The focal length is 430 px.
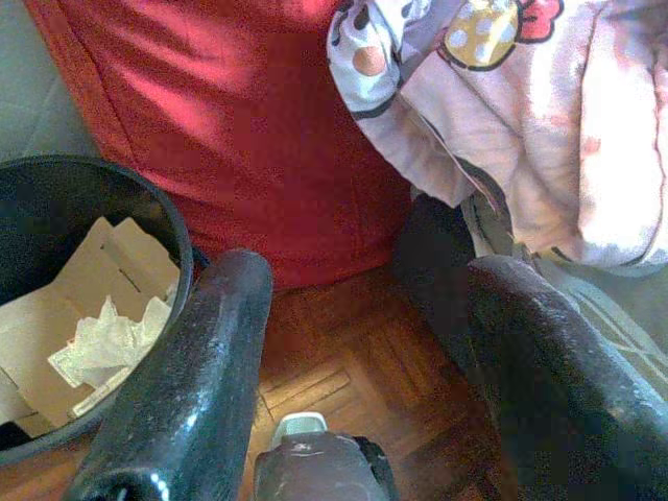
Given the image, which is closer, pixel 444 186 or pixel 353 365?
pixel 444 186

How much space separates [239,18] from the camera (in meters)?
0.330

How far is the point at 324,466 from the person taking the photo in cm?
21.1

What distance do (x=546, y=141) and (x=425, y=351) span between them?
1.371ft

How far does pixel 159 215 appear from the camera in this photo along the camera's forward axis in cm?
44.9

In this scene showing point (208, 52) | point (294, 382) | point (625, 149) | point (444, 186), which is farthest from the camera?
point (294, 382)

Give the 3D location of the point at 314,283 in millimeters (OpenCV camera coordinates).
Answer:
(-27, 51, 669)

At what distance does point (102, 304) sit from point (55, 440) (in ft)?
0.742

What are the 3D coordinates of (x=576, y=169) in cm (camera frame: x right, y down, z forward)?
(17.4, -5.8, 29.3)

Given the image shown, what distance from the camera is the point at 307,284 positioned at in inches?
26.19

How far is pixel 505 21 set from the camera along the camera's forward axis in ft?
1.053

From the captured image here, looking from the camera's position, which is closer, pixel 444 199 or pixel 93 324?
pixel 444 199

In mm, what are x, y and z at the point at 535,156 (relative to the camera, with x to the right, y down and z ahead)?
(155, -72, 314)

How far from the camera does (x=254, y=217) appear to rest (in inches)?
20.47

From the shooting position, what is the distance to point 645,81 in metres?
0.292

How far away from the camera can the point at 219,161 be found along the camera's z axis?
439 millimetres

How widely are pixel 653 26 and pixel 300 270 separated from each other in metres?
0.480

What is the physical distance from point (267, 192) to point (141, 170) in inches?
5.40

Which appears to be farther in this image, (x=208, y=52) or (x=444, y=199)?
(x=444, y=199)

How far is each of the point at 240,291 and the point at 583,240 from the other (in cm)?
26.7

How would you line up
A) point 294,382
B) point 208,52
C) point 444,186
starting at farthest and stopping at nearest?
point 294,382 > point 444,186 > point 208,52

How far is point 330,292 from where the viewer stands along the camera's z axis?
0.691 m

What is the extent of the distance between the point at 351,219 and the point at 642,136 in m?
0.375
